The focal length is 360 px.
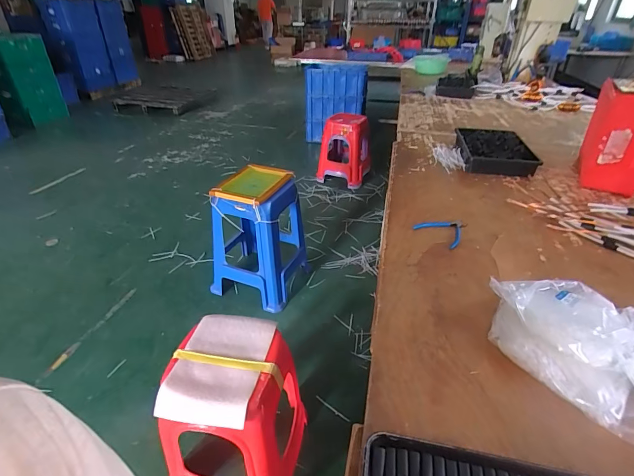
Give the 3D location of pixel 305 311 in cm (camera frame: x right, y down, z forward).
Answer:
(-6.0, 37.7, 183.5)

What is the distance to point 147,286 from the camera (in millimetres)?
2018

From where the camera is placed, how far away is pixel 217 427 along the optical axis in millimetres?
863

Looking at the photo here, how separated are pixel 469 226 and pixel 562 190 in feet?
1.746

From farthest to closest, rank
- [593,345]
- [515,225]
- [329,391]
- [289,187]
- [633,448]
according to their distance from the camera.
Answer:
[289,187] → [329,391] → [515,225] → [593,345] → [633,448]

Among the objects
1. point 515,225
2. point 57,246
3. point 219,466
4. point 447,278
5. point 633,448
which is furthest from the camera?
point 57,246

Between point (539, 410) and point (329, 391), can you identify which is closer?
point (539, 410)

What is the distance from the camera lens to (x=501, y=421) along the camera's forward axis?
1.725 feet

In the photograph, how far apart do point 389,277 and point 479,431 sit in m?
0.361

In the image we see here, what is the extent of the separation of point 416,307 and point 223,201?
1.144 meters

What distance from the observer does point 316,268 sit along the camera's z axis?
85.48 inches

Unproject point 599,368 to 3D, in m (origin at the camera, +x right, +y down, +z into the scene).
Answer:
(0.433, 0.199, 0.551)

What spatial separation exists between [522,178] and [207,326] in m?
1.201

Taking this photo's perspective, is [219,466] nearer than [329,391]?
Yes

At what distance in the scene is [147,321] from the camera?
6.016 feet

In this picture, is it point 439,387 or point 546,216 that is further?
point 546,216

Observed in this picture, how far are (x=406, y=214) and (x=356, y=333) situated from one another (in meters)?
0.809

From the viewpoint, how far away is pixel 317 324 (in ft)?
5.789

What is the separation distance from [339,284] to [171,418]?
1.284 meters

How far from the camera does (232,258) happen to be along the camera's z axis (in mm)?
2242

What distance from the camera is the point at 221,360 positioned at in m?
0.971

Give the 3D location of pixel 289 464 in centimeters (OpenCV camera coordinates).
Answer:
(-8.5, 69.8, 110.9)

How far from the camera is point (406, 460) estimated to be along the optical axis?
0.463 metres
